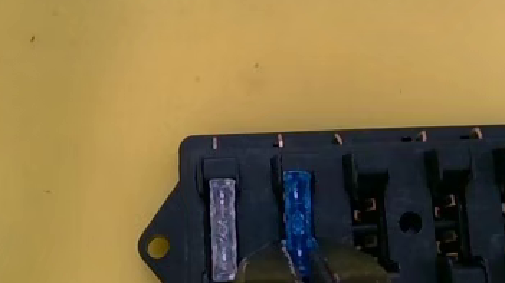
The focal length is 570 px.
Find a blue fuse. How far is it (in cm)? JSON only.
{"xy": [297, 211], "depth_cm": 11.0}
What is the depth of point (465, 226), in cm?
11.7
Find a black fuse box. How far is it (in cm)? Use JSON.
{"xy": [409, 233], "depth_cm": 11.6}
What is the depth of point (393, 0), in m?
0.15
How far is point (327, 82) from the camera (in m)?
0.15
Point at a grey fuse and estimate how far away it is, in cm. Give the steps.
Position in the image: (223, 230)
Opposite edges: (221, 178), (224, 281)
Size in the image = √((224 - 221)² + (281 - 178)²) = 103 px
Physical size ≈ 2.0 cm
Depth = focal length · physical size / size in the image = 570 · 2.0 / 103 = 11.1 cm
